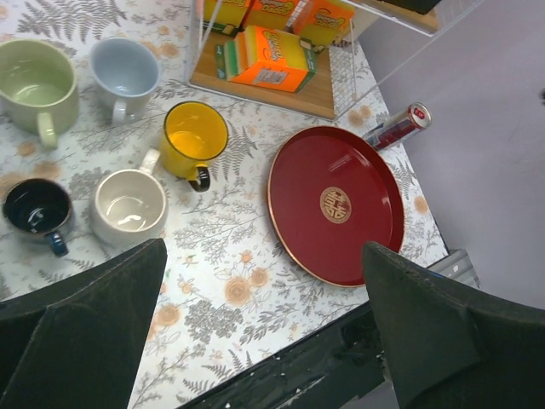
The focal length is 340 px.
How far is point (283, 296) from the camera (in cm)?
53.7
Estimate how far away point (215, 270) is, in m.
0.500
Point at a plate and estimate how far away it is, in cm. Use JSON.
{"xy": [335, 202], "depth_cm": 62.7}
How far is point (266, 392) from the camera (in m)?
0.488
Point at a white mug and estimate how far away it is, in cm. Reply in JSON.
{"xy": [129, 204], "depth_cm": 46.8}
